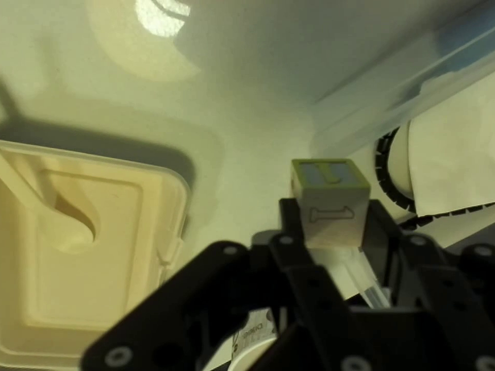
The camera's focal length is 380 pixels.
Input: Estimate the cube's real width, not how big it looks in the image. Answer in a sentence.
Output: My estimate is 1.2 inches.
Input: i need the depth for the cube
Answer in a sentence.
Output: I'd estimate 6.2 inches.
